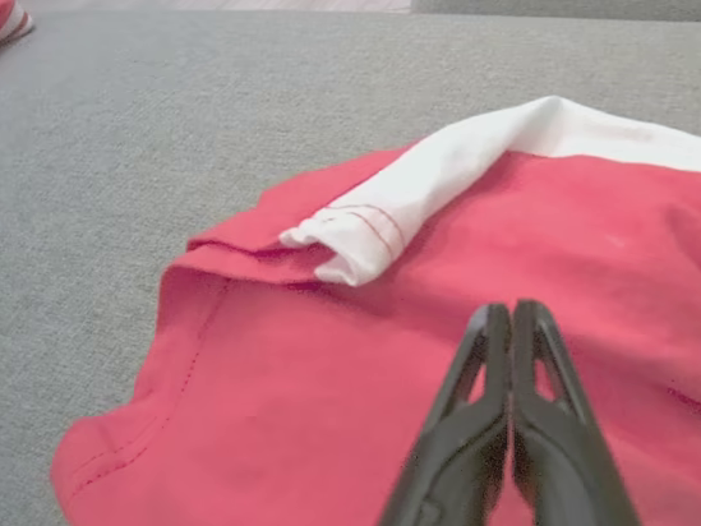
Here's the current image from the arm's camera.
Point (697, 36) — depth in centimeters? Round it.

I'd estimate 27 centimeters.

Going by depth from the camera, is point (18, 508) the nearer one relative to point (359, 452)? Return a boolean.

False

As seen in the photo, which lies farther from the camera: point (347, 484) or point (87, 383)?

Looks like point (87, 383).

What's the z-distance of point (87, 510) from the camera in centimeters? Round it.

Close to 15 centimeters.

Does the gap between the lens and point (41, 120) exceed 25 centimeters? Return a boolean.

True

